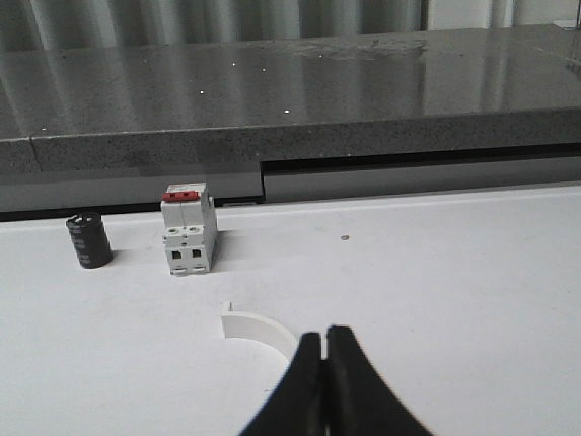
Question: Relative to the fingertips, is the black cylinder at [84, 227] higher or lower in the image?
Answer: The black cylinder at [84, 227] is higher in the image.

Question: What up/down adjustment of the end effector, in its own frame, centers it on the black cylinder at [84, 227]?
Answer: The gripper should go 8.7 centimetres down.

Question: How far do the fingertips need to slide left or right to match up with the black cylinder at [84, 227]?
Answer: About 22.2 centimetres left, I think.

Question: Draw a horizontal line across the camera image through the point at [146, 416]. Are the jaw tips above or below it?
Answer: The jaw tips appear above the point at [146, 416] in the camera image.

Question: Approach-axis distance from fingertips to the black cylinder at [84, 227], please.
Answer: I'd say 33.2 centimetres.

